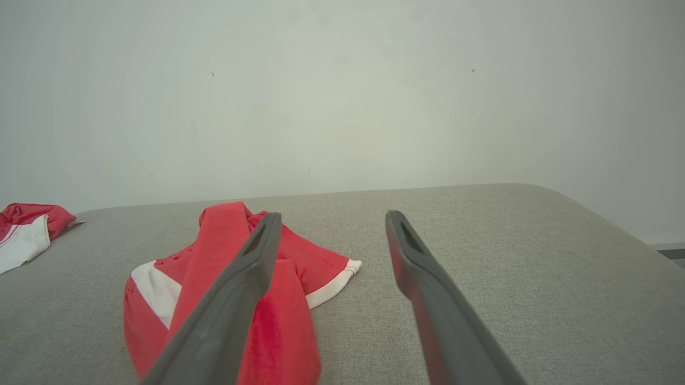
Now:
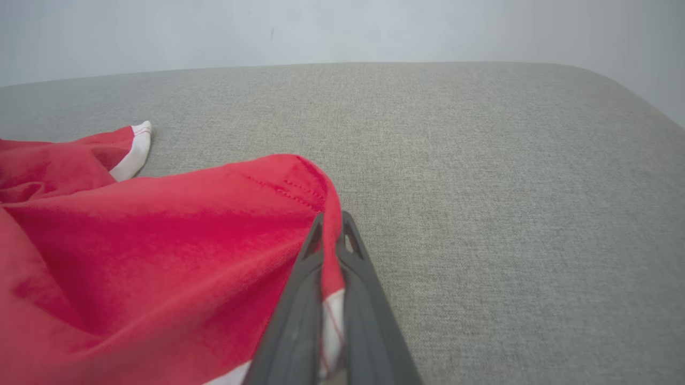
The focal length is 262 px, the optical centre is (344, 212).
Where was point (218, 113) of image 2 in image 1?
[292, 228]
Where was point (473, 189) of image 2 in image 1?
[458, 267]
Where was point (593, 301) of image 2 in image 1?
[533, 323]
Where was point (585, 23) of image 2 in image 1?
[529, 153]
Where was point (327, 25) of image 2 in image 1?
[349, 165]
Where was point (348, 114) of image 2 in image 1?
[375, 226]
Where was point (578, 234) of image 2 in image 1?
[522, 289]
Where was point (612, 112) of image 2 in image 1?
[547, 214]
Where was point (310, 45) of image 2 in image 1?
[337, 178]
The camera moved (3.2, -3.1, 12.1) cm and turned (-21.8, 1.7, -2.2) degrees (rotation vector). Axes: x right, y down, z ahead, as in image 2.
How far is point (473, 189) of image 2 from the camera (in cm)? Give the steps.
Match in image 1: (458, 267)
Lens distortion: small
Without the rotation = (458, 267) rotated by (21.8, -1.7, 2.2) degrees = (448, 170)
Shift in x = 448 - 473 = -25 px
Pixels from centre = 448 - 344 = 104 px
Depth = (focal length * move right - pixels from centre * move ahead) / shift = (262 * 3.2 - 104 * 12.1) / (-25) = (838.4 - 1258.4) / (-25) = -420 / (-25) = 16.8 cm
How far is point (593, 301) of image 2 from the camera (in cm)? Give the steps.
Match in image 1: (533, 323)
Lens distortion: too large to triangulate
Depth by eye ≈ 12.0 cm
